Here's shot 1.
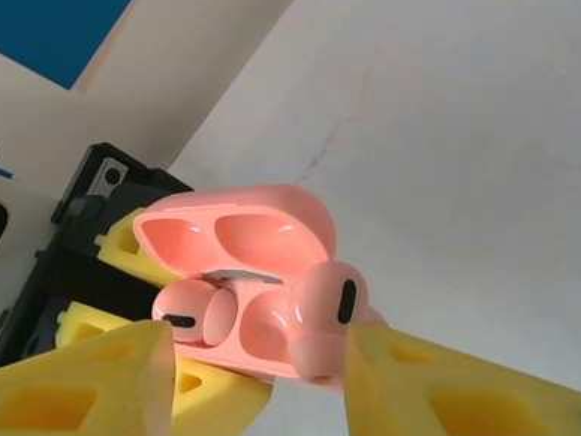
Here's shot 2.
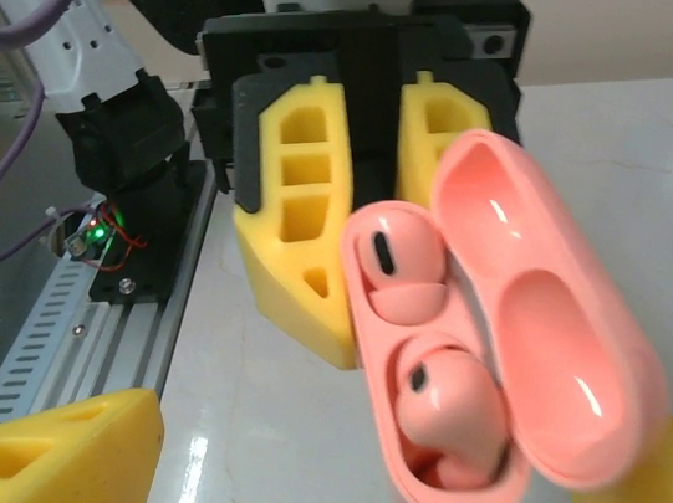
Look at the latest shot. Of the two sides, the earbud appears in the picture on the right.
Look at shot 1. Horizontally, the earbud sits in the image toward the left.
